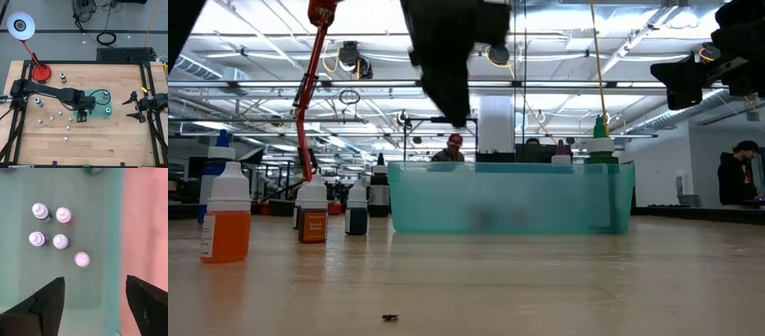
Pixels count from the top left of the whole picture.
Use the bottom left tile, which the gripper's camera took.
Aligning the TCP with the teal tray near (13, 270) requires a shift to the left.
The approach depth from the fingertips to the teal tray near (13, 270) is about 10.4 centimeters.
